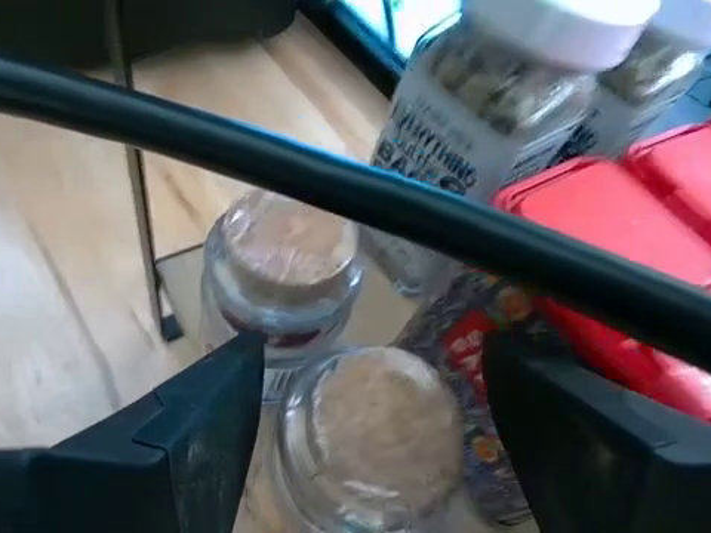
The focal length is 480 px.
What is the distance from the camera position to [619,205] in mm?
109

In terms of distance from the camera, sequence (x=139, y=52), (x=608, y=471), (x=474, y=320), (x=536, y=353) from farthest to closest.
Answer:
(x=139, y=52)
(x=474, y=320)
(x=536, y=353)
(x=608, y=471)

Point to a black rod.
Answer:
[291, 148]

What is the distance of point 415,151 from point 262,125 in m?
0.17

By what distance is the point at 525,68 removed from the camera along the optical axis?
0.384 ft

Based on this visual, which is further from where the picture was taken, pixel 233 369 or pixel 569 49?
pixel 569 49

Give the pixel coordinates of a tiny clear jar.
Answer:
(368,430)

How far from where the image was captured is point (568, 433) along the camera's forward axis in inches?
2.95

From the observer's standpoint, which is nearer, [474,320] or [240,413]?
[240,413]

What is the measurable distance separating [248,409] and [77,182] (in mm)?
189

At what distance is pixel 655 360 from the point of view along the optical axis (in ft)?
0.29

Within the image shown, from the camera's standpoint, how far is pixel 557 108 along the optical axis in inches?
4.87

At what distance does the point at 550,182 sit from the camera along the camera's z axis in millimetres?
111

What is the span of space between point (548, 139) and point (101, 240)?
0.610ft

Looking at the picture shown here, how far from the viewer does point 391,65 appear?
330mm

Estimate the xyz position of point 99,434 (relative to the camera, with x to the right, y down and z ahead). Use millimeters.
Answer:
(-33, 22, 59)

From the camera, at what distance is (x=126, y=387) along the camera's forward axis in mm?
178

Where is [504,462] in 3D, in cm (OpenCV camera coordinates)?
(3.9, 5.2, 12.8)

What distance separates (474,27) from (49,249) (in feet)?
0.62
